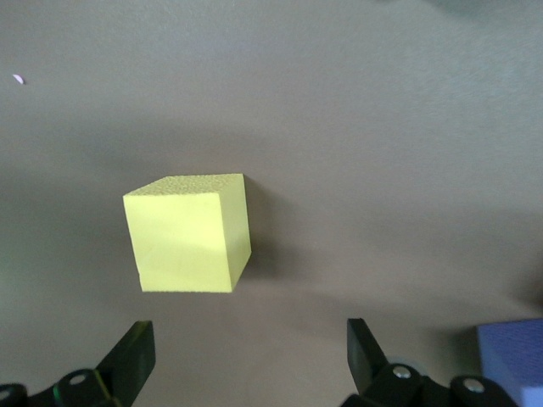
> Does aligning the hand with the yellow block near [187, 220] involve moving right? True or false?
False
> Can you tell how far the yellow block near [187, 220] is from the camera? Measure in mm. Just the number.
184
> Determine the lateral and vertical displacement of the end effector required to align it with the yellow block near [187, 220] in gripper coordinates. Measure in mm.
37 left / 48 up
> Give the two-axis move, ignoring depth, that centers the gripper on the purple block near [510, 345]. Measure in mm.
173 right / 43 down
